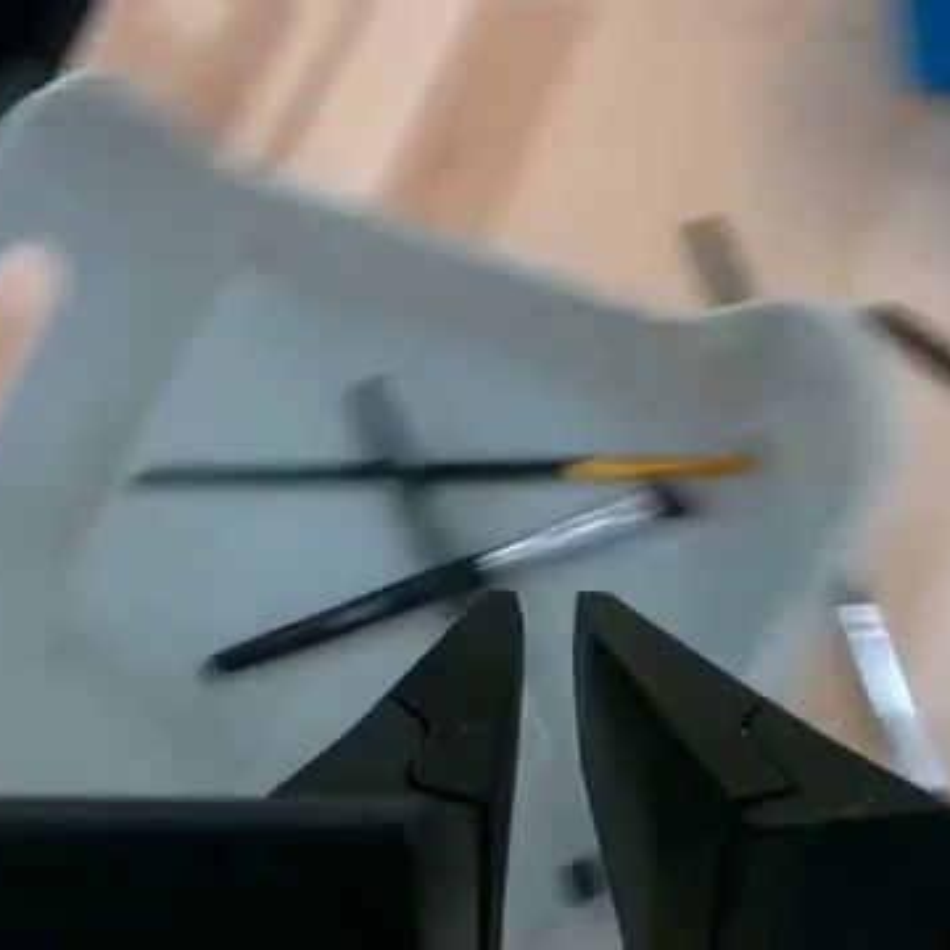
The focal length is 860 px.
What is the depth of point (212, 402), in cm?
25.1
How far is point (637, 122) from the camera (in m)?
0.24
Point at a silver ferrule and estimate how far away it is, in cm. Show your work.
Position in the image: (629, 513)
Edge pixels: (484, 572), (663, 500)
Apparent size = √((663 − 484)² + (572 − 500)²) = 193 px
Real size ≈ 4.8 cm
Distance from the camera = focal length × real size ÷ apparent size = 860 × 4.8 ÷ 193 = 21.4 cm
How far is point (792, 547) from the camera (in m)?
0.20
